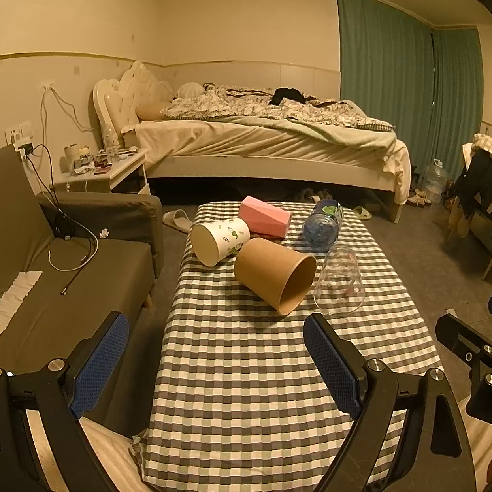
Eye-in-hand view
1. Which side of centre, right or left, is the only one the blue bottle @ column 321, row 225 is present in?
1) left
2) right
2
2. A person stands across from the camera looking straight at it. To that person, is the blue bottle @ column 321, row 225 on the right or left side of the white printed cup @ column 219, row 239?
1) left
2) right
1
